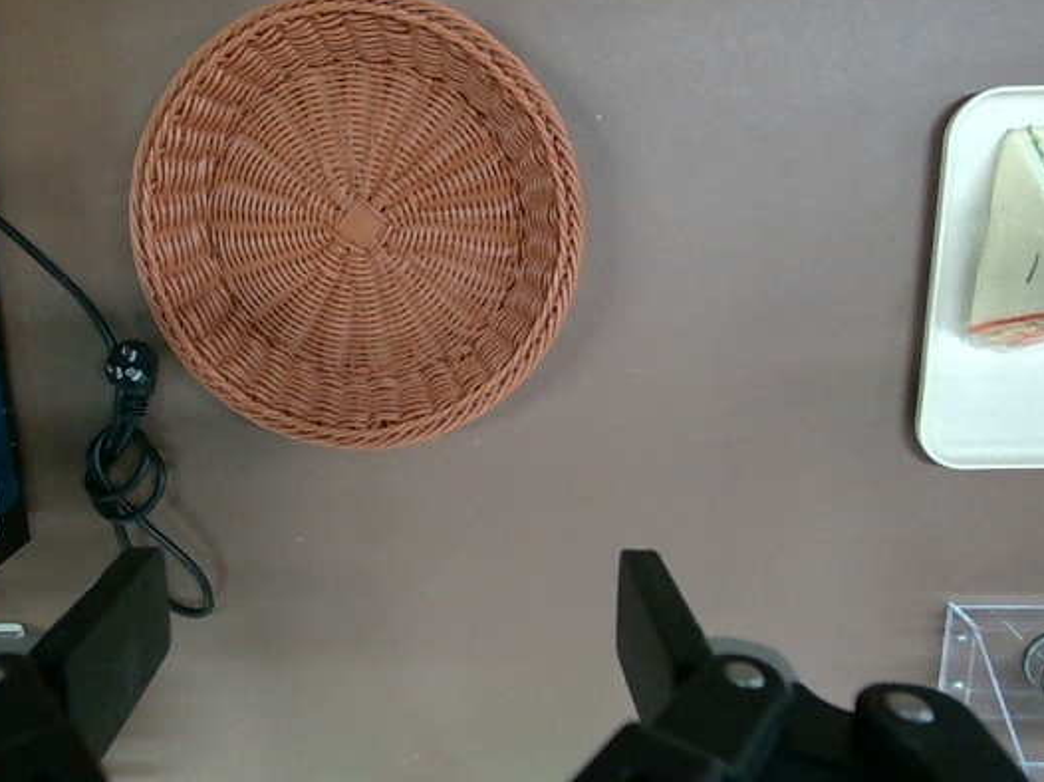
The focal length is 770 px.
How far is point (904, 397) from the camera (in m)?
0.55
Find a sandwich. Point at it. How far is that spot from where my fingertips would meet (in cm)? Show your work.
Where the fingertips would meet: at (398, 562), depth ≈ 16.3 cm
Sandwich: at (1031, 239), depth ≈ 49.4 cm
Forward = object depth − fingertip depth = 49.4 − 16.3 = 33.1 cm
Right of the fingertips ≈ 38.4 cm
Down from the fingertips ≈ -10.2 cm
Distance = √(forward² + right² + down²) = √(33.1² + 38.4² + (-10.2)²) = 51.7 cm
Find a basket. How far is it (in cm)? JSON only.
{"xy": [356, 219], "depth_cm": 52.9}
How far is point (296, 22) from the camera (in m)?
0.47
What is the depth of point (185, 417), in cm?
57.7
